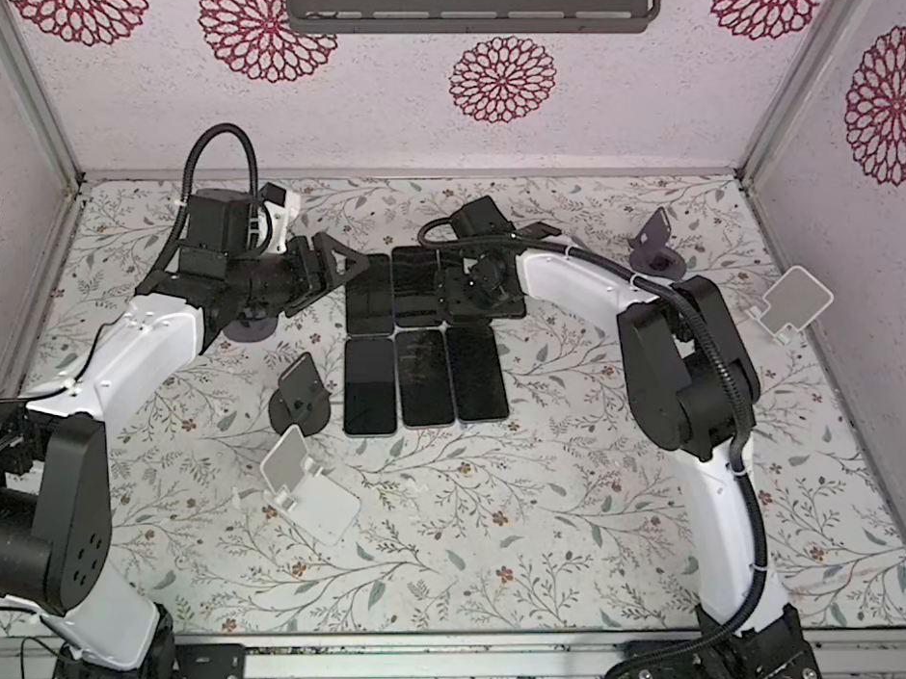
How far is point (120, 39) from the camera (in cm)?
107.7
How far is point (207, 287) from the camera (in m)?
0.660
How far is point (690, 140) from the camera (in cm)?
124.0
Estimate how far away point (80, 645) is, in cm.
58.2
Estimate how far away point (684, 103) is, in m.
1.182
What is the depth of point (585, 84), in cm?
115.9
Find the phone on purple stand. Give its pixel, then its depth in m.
(368, 303), 1.080 m
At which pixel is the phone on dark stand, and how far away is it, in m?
(369, 359), 1.001 m
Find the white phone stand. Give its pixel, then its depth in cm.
(327, 508), 87.4 cm
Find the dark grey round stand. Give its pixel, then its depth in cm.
(303, 400), 91.0 cm
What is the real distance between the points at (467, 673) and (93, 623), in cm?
41.7
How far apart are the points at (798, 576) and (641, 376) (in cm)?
43.6
